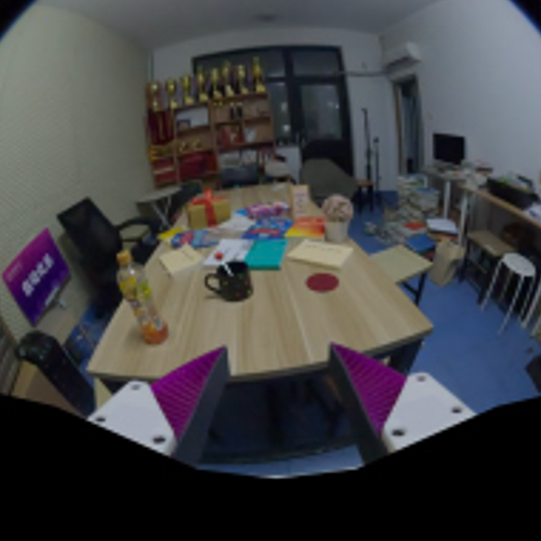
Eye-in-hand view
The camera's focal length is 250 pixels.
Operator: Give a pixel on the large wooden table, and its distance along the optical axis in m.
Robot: (243, 326), 0.57m
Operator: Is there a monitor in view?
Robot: yes
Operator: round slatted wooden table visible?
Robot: no
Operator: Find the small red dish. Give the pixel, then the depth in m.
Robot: (323, 280), 0.70m
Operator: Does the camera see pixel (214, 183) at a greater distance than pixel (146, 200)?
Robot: yes
